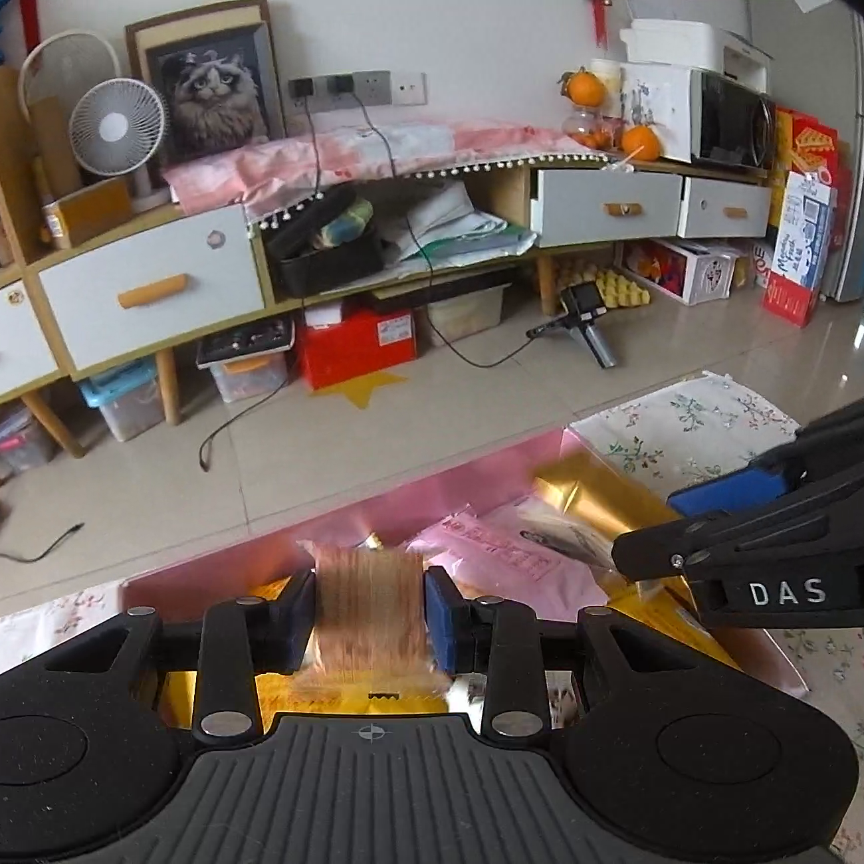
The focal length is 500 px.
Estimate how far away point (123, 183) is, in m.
0.652
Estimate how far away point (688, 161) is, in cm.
87.2
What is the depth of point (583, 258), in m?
1.228
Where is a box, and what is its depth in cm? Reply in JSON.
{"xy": [367, 343], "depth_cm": 95.1}
